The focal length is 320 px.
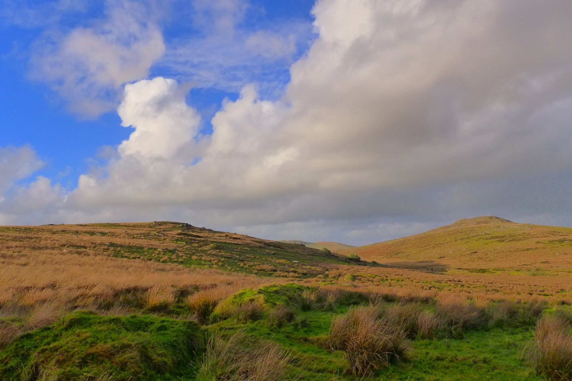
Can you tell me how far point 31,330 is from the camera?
17.0 ft

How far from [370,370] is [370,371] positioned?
1.5 inches

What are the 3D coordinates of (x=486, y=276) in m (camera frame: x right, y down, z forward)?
(30.09, 12.96, 48.22)

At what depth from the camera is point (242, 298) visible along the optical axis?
9.09 metres

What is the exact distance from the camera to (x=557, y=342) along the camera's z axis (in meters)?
5.59

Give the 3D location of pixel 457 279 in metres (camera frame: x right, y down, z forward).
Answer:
(21.22, 11.03, 39.69)

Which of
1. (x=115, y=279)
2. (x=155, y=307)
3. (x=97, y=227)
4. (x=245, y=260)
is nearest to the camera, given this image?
(x=155, y=307)

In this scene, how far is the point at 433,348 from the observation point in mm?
6859

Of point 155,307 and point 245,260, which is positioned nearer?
point 155,307

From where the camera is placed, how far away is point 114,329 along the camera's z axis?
16.2 ft

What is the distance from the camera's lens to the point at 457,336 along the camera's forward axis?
7.89 metres

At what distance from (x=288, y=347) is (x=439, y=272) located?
6462 centimetres

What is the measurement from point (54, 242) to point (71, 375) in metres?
37.6

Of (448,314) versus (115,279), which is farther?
(115,279)

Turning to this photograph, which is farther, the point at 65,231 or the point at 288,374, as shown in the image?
the point at 65,231

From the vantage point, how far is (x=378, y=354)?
5504 mm

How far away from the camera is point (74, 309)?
7234 millimetres

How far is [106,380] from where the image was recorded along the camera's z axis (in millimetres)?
3709

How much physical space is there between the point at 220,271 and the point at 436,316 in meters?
22.1

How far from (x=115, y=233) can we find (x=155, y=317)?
2135 inches

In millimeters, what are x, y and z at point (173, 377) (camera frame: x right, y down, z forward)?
(-1560, 2581, 4441)

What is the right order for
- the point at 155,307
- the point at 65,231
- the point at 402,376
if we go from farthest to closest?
the point at 65,231 → the point at 155,307 → the point at 402,376

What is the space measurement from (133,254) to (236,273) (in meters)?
12.6
